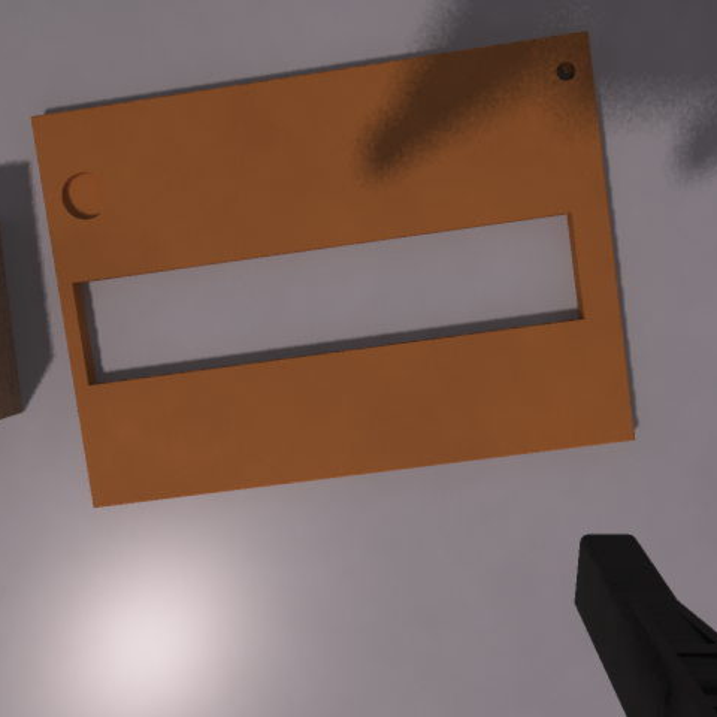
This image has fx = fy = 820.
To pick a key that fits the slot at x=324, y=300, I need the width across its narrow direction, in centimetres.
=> about 3.7 centimeters
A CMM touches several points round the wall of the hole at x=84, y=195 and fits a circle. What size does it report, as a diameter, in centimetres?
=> about 1.7 centimeters
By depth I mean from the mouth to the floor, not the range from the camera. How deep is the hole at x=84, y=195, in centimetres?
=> about 0.4 centimeters
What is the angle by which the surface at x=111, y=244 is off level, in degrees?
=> about 0°
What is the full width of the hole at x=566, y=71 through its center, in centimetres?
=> about 0.6 centimeters
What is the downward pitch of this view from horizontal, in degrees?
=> about 85°
